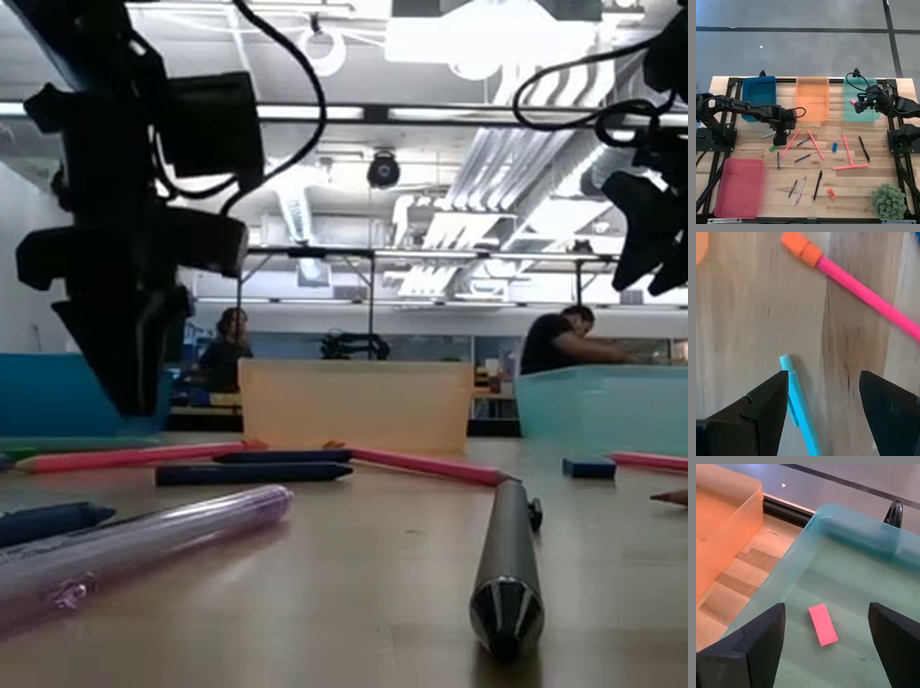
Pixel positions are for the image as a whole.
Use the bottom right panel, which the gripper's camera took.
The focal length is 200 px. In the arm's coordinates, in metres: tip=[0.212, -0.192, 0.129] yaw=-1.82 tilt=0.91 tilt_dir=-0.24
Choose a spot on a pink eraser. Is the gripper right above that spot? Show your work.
Pink eraser: at (822, 624)
Spot straight below the gripper: (821, 658)
Offset right in the image ≈ 0.001 m
Offset up in the image ≈ 0.036 m
Image right, in the arm's axes = (cos(yaw), sin(yaw)) = (cos(-1.82), sin(-1.82)) = (-0.247, -0.969)
Image up, in the arm's axes = (-sin(yaw), cos(yaw)) = (0.969, -0.247)
Move = offset right × image right + offset up × image up = 0.001 × (-0.247, -0.969) + 0.036 × (0.969, -0.247) = (0.035, -0.010) m
Target = tip + move = (0.212, -0.192) + (0.035, -0.010) = (0.247, -0.202) m
Length of the move = √(0.035² + (-0.010)²) = 0.036 m
Lined up (within 0.02 m)? 0.036 ≥ 0.02, so no
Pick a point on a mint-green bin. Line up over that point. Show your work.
Mint-green bin: at (881, 570)
Spot straight below the gripper: (821, 658)
Offset right in the image ≈ 0.088 m
Offset up in the image ≈ 0.116 m
Image right, in the arm's axes = (cos(yaw), sin(yaw)) = (cos(-1.82), sin(-1.82)) = (-0.247, -0.969)
Image up, in the arm's axes = (-sin(yaw), cos(yaw)) = (0.969, -0.247)
Move = offset right × image right + offset up × image up = 0.088 × (-0.247, -0.969) + 0.116 × (0.969, -0.247) = (0.091, -0.114) m
Target = tip + move = (0.212, -0.192) + (0.091, -0.114) = (0.303, -0.306) m
Length of the move = √(0.091² + (-0.114)²) = 0.146 m
Already lined up (within 0.02 m)? 0.146 ≥ 0.02, so no
